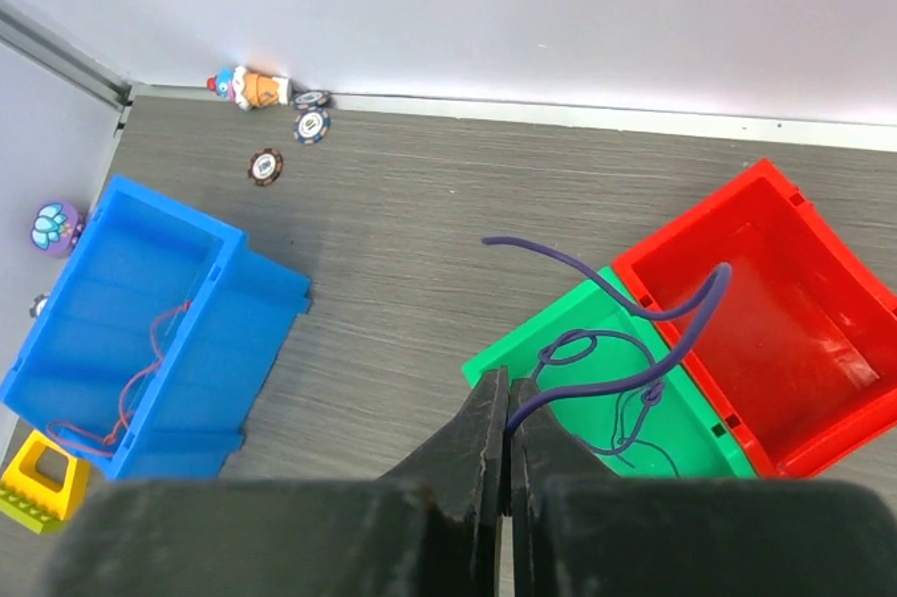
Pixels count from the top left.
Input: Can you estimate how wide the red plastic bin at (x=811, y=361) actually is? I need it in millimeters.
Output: 119
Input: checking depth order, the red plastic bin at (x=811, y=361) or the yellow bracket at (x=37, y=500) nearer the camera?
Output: red plastic bin
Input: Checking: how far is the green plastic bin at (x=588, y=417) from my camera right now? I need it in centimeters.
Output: 43.6
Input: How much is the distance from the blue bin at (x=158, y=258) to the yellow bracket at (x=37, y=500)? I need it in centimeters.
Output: 26.5
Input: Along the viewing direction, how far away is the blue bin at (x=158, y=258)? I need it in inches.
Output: 20.6
